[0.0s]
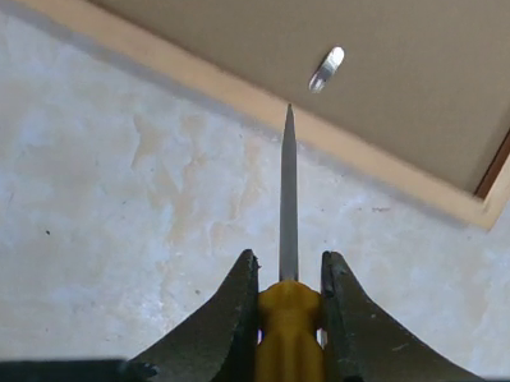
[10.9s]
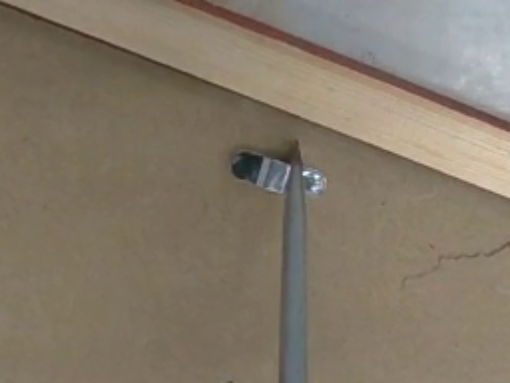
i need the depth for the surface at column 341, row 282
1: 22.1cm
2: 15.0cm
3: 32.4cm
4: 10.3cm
1
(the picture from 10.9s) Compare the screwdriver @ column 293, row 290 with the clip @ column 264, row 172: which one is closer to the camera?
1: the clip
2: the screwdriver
2
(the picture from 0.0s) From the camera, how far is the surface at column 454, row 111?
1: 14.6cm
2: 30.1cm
2
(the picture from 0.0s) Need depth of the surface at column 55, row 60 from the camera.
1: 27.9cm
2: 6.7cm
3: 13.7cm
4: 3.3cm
1
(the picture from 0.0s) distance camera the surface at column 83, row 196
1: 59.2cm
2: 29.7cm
2
